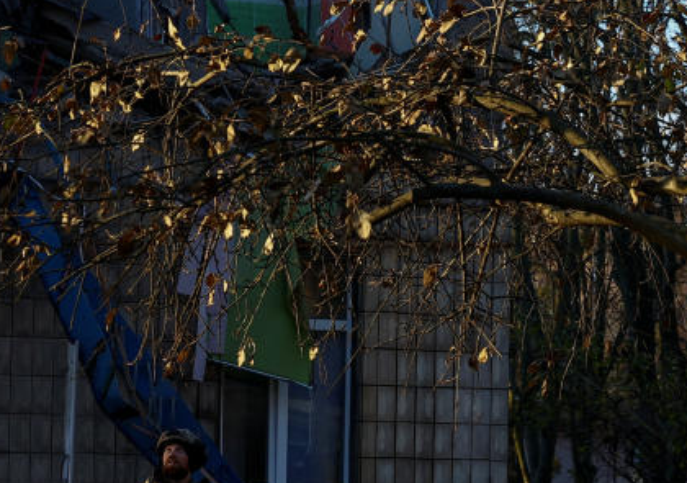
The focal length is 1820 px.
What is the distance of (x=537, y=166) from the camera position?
30.5 ft

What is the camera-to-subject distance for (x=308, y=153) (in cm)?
780

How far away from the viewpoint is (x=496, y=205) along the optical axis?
906cm

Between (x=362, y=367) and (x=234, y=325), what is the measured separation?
1231 millimetres

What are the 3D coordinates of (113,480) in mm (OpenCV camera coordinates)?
(-1639, 1705, 13048)

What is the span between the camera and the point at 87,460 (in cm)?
1297

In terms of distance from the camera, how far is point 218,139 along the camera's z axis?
8.10 meters

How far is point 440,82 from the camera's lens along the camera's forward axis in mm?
8266

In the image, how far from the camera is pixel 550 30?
31.0ft

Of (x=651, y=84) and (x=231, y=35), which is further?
(x=651, y=84)

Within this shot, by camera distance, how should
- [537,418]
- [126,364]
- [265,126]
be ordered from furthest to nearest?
[537,418]
[126,364]
[265,126]

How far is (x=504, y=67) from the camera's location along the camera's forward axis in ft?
30.7

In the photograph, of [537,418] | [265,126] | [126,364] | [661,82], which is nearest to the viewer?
[265,126]

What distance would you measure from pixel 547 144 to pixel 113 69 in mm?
2515

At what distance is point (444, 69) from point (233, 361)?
5.61 metres

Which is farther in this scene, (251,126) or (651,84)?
(651,84)

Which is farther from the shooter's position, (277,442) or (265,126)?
(277,442)

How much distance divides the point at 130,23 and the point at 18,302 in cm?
249

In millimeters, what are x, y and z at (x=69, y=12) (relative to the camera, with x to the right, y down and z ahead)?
(-2032, -1701, 13559)

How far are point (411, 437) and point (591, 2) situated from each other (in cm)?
546

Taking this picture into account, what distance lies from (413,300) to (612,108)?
125 inches

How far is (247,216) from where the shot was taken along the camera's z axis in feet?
26.4

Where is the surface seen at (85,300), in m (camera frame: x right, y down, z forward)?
(-1.76, 0.40, 12.53)
